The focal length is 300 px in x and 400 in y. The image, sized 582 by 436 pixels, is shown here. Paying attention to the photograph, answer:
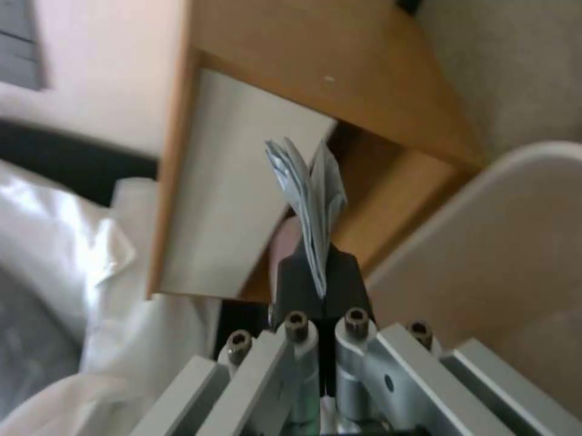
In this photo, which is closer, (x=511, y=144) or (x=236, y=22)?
(x=236, y=22)

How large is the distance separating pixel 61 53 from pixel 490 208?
711 mm

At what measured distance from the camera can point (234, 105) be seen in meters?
0.284

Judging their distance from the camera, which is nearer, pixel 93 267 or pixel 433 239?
pixel 433 239

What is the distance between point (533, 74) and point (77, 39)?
749 mm

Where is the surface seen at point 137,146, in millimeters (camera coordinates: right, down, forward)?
(-377, -128, 719)

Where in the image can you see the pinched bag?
(307,182)

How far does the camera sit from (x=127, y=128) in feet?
2.231

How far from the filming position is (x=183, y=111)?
0.258 meters

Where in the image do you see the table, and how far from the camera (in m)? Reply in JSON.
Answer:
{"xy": [339, 79], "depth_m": 0.334}

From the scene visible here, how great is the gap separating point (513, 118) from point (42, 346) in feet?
2.806

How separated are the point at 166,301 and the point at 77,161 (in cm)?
34.0

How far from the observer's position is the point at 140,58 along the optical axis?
22.95 inches

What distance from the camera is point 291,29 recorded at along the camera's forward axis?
1.091ft

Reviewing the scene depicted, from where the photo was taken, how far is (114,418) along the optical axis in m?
0.403

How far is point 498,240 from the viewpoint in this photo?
0.231m

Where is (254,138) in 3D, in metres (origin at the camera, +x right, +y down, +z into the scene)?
(-0.038, -0.063, 0.315)

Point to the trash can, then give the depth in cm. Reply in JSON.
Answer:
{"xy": [485, 242], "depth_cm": 23.3}

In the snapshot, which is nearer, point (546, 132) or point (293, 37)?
point (293, 37)

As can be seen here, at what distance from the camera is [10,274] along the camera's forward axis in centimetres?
57.9
